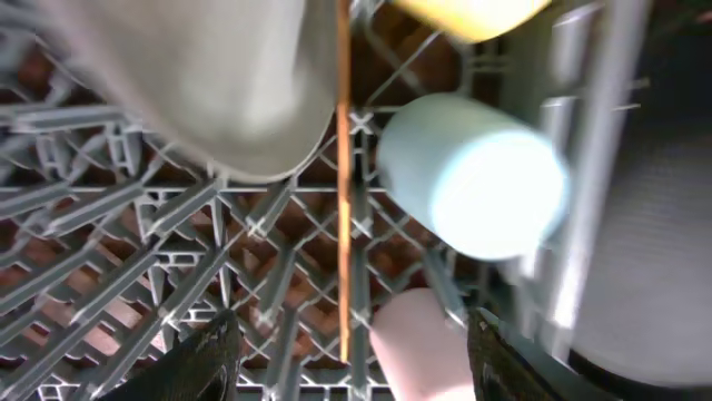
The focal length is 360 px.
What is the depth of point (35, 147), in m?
0.248
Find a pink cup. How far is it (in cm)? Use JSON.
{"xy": [417, 345], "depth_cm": 22.8}
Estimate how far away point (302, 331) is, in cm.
29.8
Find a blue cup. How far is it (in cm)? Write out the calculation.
Position in the image: (473, 167)
Edges: (432, 231), (512, 117)
Apparent size = sqrt((512 - 432)^2 + (231 - 117)^2) = 139 px
Real size ≈ 5.7 cm
Depth = focal length * real size / apparent size = 360 * 5.7 / 139 = 14.8 cm
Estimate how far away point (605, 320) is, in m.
0.307
